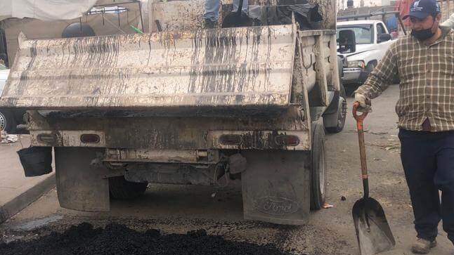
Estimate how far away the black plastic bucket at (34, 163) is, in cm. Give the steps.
Edge pixels: (18, 156), (52, 156)
Physical span ≈ 31.4 cm
Apparent span = 52 - 18 = 34 px
Focal length ≈ 540 px
Depth = focal length * physical span / apparent span = 540 * 31.4 / 34 = 498.7 cm
